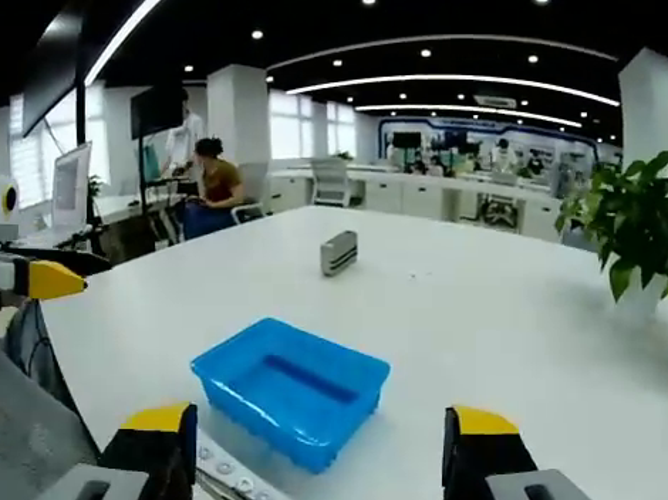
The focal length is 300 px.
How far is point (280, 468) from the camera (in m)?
0.214
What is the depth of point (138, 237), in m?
2.295
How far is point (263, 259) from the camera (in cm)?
70.7
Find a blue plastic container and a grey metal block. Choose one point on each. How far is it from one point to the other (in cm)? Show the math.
Blue plastic container: at (289, 387), depth ~ 31.0 cm
Grey metal block: at (338, 252), depth ~ 60.5 cm
Offset across the image ~ 17.4 cm
Depth offset = 60.5 - 31.0 = 29.5 cm
Straight-line distance = sqrt(offset across the image**2 + depth offset**2) = sqrt(17.4**2 + 29.5**2) = 34.2 cm
